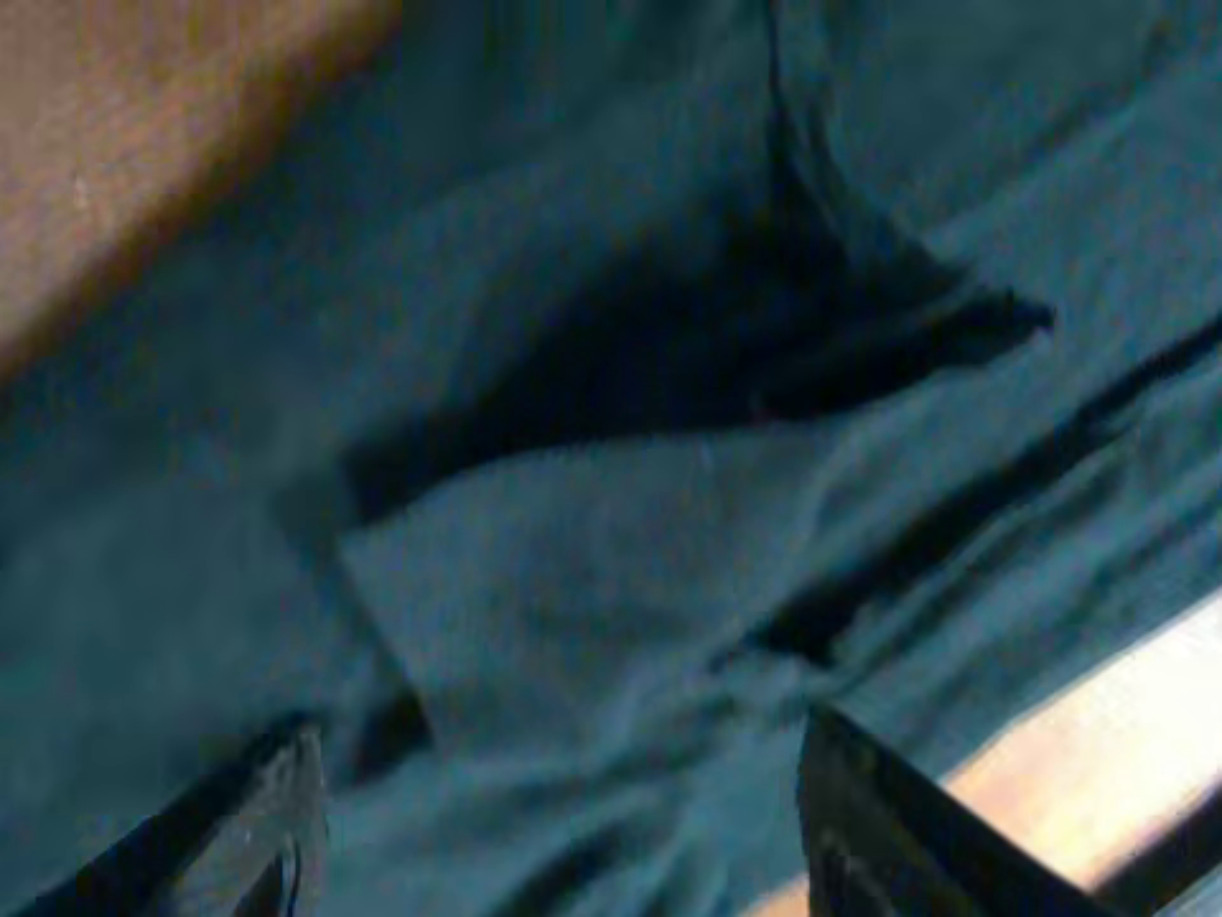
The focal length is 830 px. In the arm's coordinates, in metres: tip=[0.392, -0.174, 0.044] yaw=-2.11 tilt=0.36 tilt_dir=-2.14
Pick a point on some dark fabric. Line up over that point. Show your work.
Dark fabric: pixel (286, 513)
Spot straight below the gripper: (458, 539)
Gap right in the image ≈ -0.026 m
Gap up in the image ≈ 0.008 m
Image right, in the arm's axes = (cos(yaw), sin(yaw)) = (cos(-2.11), sin(-2.11)) = (-0.513, -0.858)
Image up, in the arm's axes = (-sin(yaw), cos(yaw)) = (0.858, -0.513)
Move = gap right · image right + gap up · image up = -0.026 · (-0.513, -0.858) + 0.008 · (0.858, -0.513) = (0.020, 0.018) m
Goal = tip + move = (0.392, -0.174) + (0.020, 0.018) = (0.412, -0.156) m
Length of the move = √(0.020² + 0.018²) = 0.027 m
Lined up already (within 0.02 m)? 0.027 ≥ 0.02, so no
